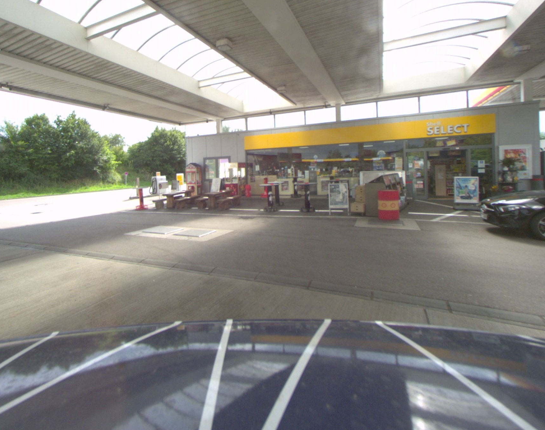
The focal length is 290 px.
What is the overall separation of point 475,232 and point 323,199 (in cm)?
750

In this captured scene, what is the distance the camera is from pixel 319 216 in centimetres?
1128

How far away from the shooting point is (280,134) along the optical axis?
16160 mm

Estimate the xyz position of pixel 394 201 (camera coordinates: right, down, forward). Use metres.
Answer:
(3.48, -0.45, 9.21)

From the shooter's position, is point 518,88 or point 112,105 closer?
point 112,105

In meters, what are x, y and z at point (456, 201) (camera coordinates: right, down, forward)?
(6.39, -0.56, 11.43)

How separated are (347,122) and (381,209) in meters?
7.16

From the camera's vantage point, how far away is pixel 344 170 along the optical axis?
23.1 metres

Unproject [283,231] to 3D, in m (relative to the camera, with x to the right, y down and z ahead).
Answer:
(0.26, 0.45, 8.76)

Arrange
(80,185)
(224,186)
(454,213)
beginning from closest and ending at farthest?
(454,213), (224,186), (80,185)

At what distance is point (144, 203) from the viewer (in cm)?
1735

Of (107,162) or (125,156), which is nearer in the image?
(107,162)

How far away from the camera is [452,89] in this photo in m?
13.5

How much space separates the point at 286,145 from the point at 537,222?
10.9m

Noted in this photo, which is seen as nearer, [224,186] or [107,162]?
[224,186]

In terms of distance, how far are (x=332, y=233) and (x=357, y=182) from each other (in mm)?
7921

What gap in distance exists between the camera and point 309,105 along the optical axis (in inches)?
585

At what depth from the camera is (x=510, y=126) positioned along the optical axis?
13.0 m

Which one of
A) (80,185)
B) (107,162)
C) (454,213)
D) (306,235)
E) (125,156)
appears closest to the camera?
(306,235)

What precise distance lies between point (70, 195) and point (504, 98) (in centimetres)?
3144

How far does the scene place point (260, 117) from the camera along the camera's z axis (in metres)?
16.7

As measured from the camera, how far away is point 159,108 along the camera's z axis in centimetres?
1263

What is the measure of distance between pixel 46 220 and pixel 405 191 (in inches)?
613
